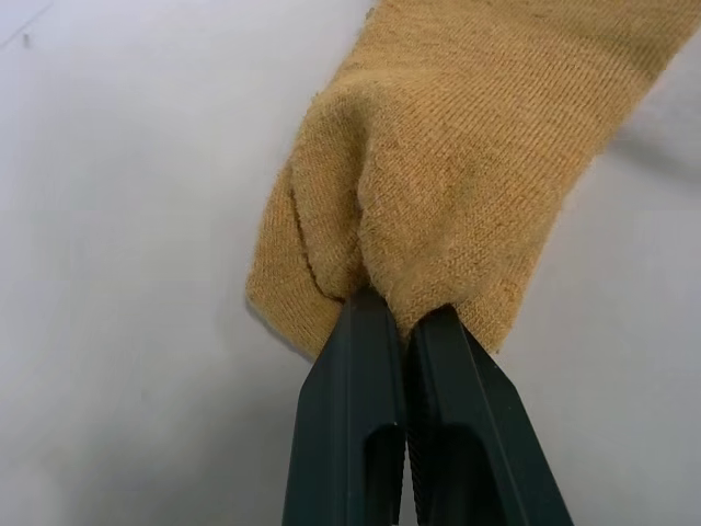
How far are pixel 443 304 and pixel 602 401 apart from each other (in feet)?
0.134

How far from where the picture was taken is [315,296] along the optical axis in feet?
0.331

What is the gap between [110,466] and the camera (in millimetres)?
106

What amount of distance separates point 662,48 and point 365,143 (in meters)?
0.068

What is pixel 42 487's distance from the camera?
0.358ft

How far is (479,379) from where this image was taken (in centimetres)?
6.5

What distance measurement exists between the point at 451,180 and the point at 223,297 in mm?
63

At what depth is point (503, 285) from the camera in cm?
8.9

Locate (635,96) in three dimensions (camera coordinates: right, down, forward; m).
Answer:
(0.063, -0.038, 0.094)

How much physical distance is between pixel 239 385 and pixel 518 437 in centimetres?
6.5

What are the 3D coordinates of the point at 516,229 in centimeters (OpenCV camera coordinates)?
(3.2, -0.7, 8.5)

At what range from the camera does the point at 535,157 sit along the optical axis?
8.7 centimetres

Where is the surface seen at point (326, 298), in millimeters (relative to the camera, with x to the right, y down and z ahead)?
(-6, 7, 99)

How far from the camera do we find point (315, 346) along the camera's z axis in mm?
95

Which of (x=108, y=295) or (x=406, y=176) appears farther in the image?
(x=108, y=295)

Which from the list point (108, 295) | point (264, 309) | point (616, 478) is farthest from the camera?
point (108, 295)

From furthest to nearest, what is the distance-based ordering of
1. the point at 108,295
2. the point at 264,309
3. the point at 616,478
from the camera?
the point at 108,295 > the point at 264,309 > the point at 616,478

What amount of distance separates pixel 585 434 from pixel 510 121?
65 millimetres

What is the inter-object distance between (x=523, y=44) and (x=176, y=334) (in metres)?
0.112

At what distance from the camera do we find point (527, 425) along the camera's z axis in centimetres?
6.1

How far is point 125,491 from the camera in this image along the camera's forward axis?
0.336ft

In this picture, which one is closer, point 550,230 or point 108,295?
point 550,230
